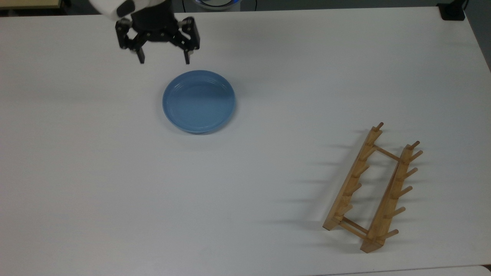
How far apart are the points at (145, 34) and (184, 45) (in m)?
0.07
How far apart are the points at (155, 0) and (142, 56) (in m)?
0.18
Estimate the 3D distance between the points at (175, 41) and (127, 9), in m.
0.13
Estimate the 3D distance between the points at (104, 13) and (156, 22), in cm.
8.9
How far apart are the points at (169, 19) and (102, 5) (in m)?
0.12
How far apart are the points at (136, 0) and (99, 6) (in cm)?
5.5
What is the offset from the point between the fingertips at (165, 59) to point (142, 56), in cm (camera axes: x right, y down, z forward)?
-4.3, -0.2, -1.7
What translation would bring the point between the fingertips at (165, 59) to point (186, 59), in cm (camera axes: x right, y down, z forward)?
4.6, 0.4, -1.6
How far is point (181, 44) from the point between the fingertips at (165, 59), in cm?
7.2
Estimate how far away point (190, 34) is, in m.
0.63
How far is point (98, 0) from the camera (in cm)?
51.1
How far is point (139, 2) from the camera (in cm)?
52.5
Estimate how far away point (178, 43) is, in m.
0.65
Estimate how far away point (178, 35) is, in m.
0.65
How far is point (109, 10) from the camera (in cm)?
50.3
